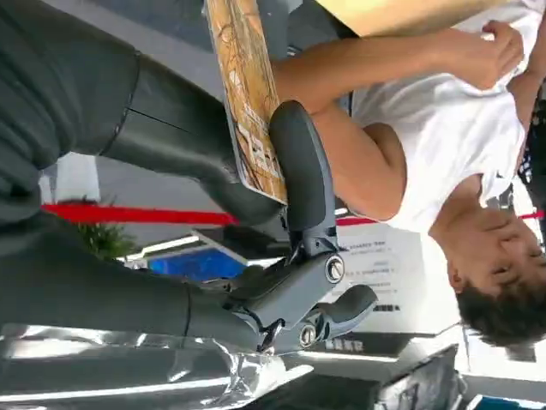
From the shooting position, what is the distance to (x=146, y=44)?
5.712ft

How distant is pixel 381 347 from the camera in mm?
4661

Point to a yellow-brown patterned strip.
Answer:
(248, 93)

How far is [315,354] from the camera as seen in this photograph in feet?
17.043

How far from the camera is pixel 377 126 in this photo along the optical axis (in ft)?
2.247

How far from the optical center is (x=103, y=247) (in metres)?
2.486

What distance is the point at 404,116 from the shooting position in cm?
66.0
